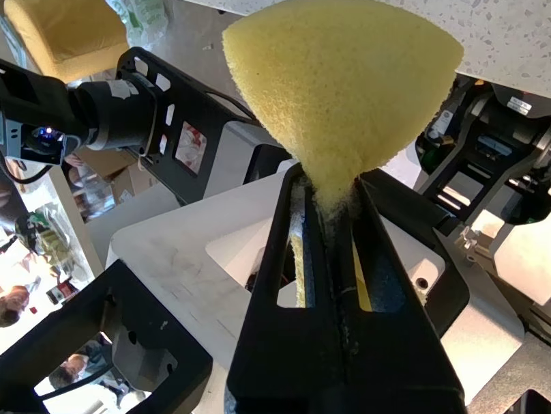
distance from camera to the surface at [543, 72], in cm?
24.5
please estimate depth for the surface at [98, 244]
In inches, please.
62.5
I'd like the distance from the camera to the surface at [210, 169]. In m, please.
0.546
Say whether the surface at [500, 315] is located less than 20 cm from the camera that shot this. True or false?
false
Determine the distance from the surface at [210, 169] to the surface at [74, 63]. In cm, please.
182.6
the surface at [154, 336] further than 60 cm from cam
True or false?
false
